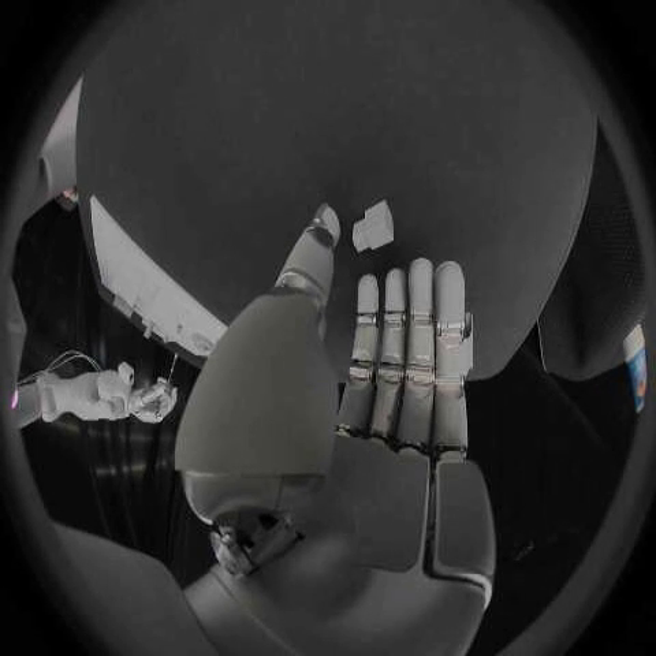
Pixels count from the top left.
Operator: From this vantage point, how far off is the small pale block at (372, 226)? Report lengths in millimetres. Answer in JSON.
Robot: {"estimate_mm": 110}
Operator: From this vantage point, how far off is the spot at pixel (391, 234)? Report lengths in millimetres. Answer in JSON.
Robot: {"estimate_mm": 110}
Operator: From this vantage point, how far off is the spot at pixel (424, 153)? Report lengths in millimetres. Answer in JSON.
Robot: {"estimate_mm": 84}
